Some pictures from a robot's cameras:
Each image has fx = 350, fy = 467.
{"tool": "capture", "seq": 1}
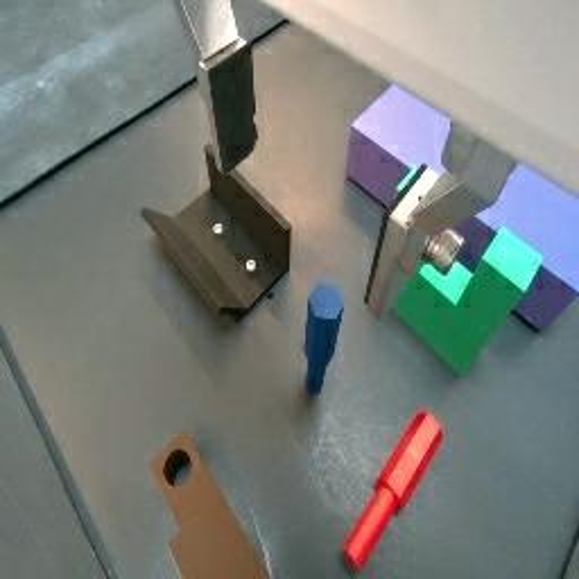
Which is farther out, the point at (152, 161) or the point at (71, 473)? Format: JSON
{"value": "point at (152, 161)"}
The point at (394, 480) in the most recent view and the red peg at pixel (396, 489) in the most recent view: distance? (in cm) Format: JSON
{"value_cm": 0.5}
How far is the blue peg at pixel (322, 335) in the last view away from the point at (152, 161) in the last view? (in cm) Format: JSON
{"value_cm": 29.9}
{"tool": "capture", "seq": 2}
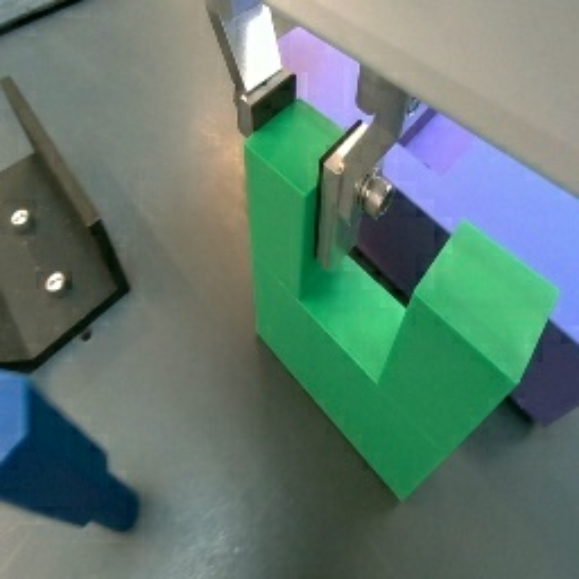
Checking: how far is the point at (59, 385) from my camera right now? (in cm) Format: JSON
{"value_cm": 18.7}
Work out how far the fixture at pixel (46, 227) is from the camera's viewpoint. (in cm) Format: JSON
{"value_cm": 22.3}
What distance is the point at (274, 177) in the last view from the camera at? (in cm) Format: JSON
{"value_cm": 12.9}
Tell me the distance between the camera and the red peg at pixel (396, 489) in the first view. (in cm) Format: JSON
{"value_cm": 24.6}
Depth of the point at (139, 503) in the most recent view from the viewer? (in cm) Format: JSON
{"value_cm": 16.5}
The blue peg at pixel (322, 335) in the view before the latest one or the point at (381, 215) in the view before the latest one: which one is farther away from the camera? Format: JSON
{"value": "point at (381, 215) in the view before the latest one"}
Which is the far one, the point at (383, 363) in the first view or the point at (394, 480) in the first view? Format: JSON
{"value": "point at (383, 363) in the first view"}
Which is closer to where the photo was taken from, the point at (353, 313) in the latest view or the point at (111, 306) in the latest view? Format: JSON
{"value": "point at (353, 313) in the latest view"}
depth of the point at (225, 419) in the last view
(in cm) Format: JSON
{"value_cm": 18.3}
